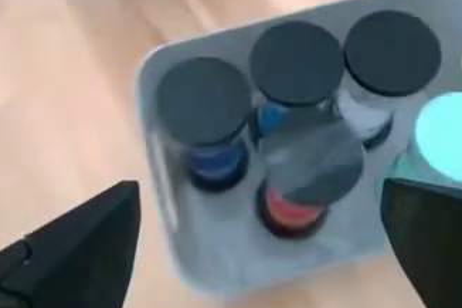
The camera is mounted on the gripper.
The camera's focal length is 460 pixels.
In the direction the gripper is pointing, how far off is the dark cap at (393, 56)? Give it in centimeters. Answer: 12.4cm.
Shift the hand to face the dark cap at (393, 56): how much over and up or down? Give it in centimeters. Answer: You'd go 7.1cm right and 0.9cm up.
